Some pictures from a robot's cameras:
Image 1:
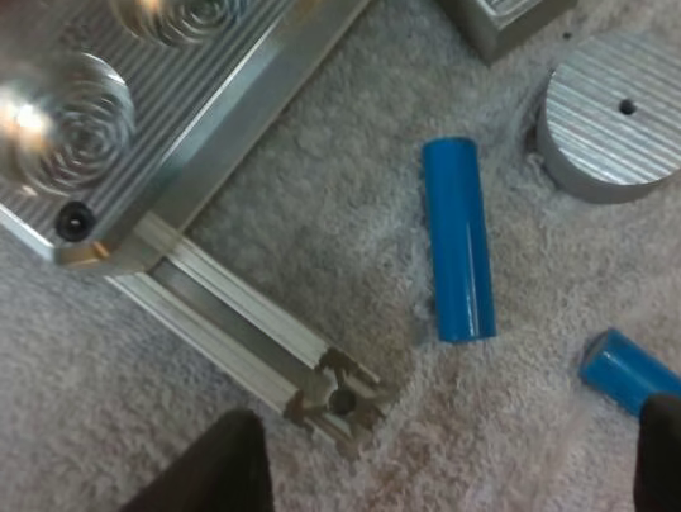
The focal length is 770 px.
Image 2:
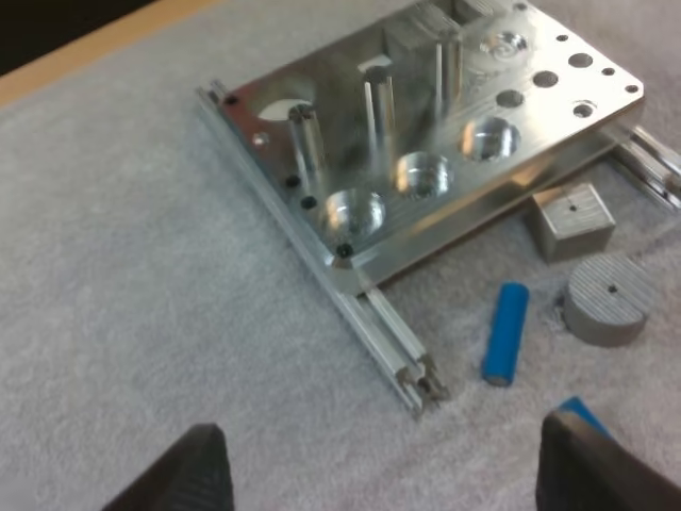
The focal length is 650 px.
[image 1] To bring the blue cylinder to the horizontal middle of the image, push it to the left.
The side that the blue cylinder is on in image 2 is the right.
